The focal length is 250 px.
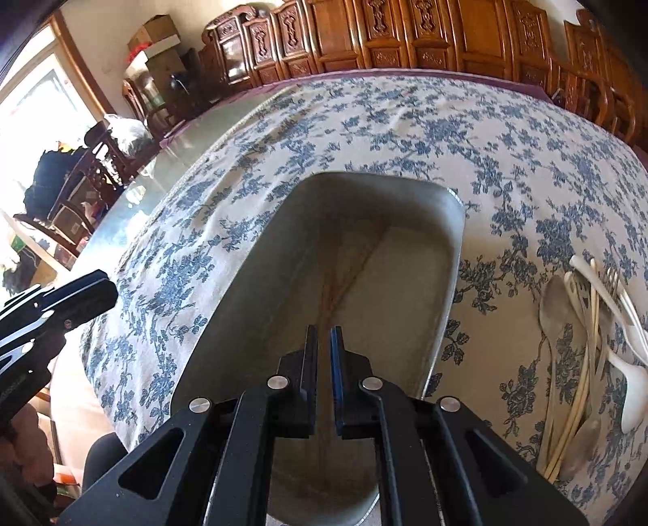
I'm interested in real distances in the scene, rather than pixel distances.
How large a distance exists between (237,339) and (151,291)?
0.586ft

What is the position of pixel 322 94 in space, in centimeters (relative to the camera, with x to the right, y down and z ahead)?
(0.1, -38.9, 44.1)

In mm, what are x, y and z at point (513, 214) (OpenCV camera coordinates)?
(176, -54, 176)

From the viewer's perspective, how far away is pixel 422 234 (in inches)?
7.15

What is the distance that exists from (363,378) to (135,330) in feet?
0.90

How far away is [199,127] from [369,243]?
720 mm

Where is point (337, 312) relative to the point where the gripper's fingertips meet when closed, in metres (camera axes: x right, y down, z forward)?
(0.010, -0.008, 0.046)

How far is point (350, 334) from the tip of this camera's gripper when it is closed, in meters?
0.04

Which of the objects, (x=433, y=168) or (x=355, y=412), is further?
(x=433, y=168)

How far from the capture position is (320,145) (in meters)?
0.31

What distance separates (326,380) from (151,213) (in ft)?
1.38

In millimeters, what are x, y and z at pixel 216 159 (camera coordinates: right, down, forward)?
(-191, -206, 388)

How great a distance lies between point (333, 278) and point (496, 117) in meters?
0.37

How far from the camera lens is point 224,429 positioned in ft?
0.21

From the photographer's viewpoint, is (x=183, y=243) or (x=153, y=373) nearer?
(x=153, y=373)

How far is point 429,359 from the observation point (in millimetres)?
140

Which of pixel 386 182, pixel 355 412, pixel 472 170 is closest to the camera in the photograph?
pixel 355 412

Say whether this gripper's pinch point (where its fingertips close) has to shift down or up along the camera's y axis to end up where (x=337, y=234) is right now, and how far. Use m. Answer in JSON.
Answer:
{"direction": "up", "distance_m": 0.069}

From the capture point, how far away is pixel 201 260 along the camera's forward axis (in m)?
0.25

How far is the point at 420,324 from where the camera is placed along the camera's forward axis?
0.15 m

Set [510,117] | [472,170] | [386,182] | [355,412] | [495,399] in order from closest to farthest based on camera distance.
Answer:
[355,412] < [495,399] < [386,182] < [472,170] < [510,117]

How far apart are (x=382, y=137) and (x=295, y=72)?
4.061 feet

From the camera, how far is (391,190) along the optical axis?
0.17 m

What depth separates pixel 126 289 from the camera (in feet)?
0.86

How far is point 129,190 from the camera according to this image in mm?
530

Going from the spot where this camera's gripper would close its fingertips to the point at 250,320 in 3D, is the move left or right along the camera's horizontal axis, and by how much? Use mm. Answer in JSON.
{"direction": "left", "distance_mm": 50}

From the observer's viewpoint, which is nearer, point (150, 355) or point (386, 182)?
point (386, 182)
